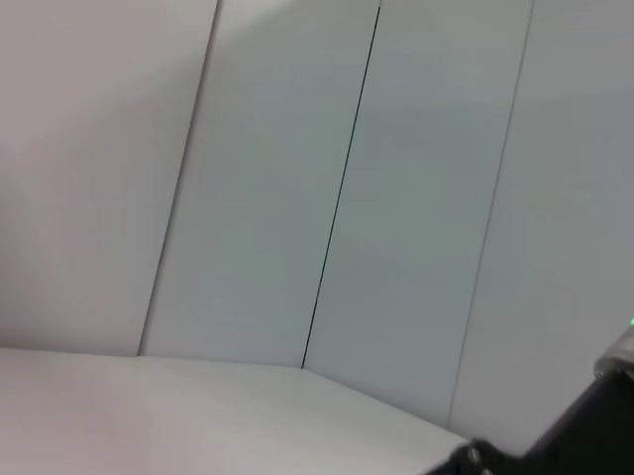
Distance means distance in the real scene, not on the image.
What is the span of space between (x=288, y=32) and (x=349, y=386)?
2.383 ft

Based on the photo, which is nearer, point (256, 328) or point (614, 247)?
point (614, 247)

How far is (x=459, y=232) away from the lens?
1125 mm

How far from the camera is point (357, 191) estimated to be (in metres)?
1.327

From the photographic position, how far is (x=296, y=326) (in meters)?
1.329

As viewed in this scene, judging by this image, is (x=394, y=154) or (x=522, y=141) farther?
(x=394, y=154)

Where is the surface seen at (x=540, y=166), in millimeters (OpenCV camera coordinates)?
(389, -126, 1030)

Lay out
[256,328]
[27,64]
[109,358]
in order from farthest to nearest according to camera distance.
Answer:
[256,328], [109,358], [27,64]

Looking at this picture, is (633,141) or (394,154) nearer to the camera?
(633,141)

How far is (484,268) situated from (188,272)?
0.536m

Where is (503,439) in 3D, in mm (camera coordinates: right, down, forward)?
(316, 326, 995)

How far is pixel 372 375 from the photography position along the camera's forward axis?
1228 mm

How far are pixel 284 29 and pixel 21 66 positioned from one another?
0.489 m

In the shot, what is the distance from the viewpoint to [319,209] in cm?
129.5

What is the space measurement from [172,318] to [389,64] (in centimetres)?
70.4

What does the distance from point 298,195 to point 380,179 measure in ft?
0.592

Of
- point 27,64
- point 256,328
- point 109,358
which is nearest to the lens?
point 27,64

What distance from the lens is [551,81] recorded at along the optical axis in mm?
1046

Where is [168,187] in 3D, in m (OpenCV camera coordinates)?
(-0.247, -0.094, 1.057)

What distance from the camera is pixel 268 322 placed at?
1.276 m

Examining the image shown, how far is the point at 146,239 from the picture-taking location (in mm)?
1047

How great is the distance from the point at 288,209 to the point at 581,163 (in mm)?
549

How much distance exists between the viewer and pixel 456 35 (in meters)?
1.204
